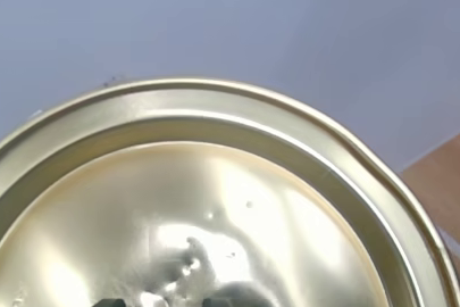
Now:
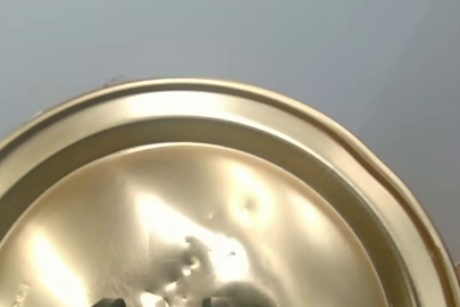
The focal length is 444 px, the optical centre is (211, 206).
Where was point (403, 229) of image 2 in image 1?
moved
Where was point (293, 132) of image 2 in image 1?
moved
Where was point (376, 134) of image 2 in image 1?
out of view
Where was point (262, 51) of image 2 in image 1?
out of view
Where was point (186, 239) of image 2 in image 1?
moved
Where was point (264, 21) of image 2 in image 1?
out of view
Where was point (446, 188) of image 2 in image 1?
[422, 70]
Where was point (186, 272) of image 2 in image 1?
moved
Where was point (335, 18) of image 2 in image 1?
out of view
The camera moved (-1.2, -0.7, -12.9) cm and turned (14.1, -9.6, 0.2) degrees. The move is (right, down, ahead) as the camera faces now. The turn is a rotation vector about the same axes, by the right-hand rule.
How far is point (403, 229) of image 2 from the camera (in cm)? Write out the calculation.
Same point in image 1: it moved, so can't triangulate
Depth ≈ 12.8 cm
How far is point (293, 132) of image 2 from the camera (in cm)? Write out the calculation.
Same point in image 1: it moved, so can't triangulate
Depth ≈ 13.6 cm
